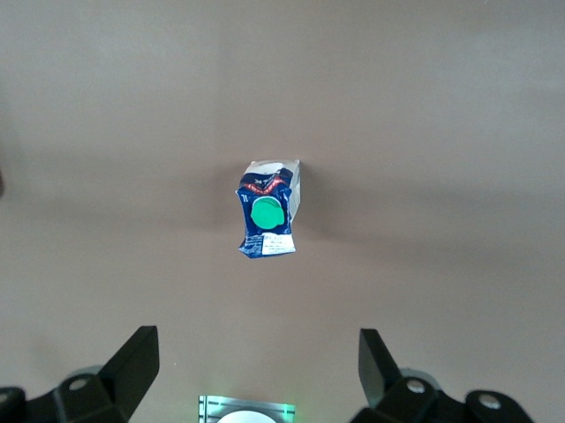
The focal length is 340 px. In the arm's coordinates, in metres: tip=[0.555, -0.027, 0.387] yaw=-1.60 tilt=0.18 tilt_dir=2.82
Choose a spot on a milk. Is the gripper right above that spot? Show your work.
Milk: at (267, 220)
Where the gripper would land: (281, 217)
Offset right in the picture ≈ -0.015 m
Offset up in the picture ≈ -0.004 m
Picture right, in the arm's axes = (cos(yaw), sin(yaw)) = (cos(-1.60), sin(-1.60)) = (-0.029, -1.000)
Picture up, in the arm's axes = (-sin(yaw), cos(yaw)) = (1.000, -0.029)
Move = offset right × picture right + offset up × picture up = -0.015 × (-0.029, -1.000) + (-0.004) × (1.000, -0.029) = (-0.004, 0.015) m
Target = tip + move = (0.555, -0.027) + (-0.004, 0.015) = (0.551, -0.012) m
Distance to move = √((-0.004)² + 0.015²) = 0.016 m
Lined up (within 0.02 m)? 0.016 < 0.02, so yes
